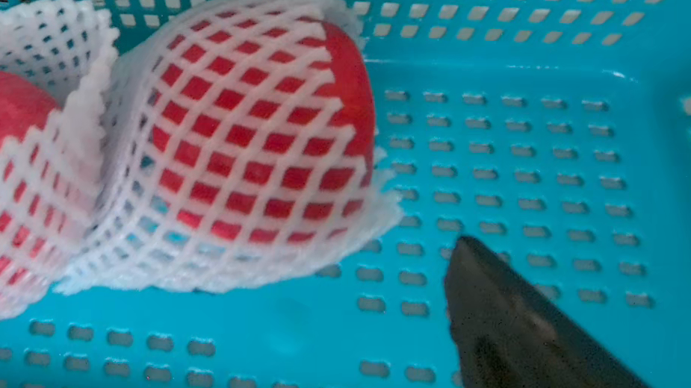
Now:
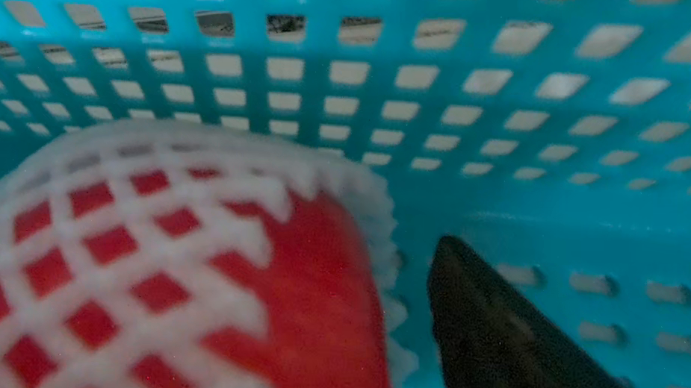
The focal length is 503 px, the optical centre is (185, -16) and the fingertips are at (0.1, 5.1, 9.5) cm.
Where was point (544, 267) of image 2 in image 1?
[448, 93]
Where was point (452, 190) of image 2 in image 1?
[396, 48]
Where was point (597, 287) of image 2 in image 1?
[476, 101]
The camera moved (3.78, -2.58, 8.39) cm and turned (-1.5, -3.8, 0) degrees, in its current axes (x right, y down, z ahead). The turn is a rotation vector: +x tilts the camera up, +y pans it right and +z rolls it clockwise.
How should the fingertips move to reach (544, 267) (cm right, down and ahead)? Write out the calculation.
Match in image 1: (448, 93)
Lens distortion: small
With the camera's turn undone = (448, 93) rotated by (1.5, 3.8, 0) degrees = (490, 83)
Disparity in y = 83 - 267 = -184 px
Pixels from centre = 83 - (-16) = 99 px
Depth = (focal length * move down - pixels from centre * move ahead) / disparity = (503 * (-2.58) - 99 * 8.39) / (-184) = (-1297.74 - 830.61) / (-184) = -2128.35 / (-184) = 11.6 cm
Right of the camera: about 8.3 cm
Down from the camera: about 6.1 cm
From the fingertips = (right, down, depth) - fingertips = (8.3, 6.1, 11.6) - (0.1, 5.1, 9.5) = (8.2, 1.0, 2.1) cm
Would the fingertips close on that exact spot? no
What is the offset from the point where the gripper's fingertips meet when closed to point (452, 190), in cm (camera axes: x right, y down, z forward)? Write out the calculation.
Match in image 1: (396, 48)
Lens distortion: small
With the camera's turn undone = (396, 48) rotated by (1.5, 3.8, 0) degrees = (436, 36)
Disparity in y = 36 - 190 = -154 px
Pixels from centre = 36 - (-16) = 52 px
Depth = (focal length * move down - pixels from centre * move ahead) / disparity = (503 * (-2.58) - 52 * 8.39) / (-154) = (-1297.74 - 436.28) / (-154) = -1734.02 / (-154) = 11.3 cm
Right of the camera: about 6.0 cm
Down from the camera: about 4.3 cm
From the fingertips = (right, down, depth) - fingertips = (6.0, 4.3, 11.3) - (0.1, 5.1, 9.5) = (5.9, -0.8, 1.8) cm
Would the fingertips close on that exact spot? no
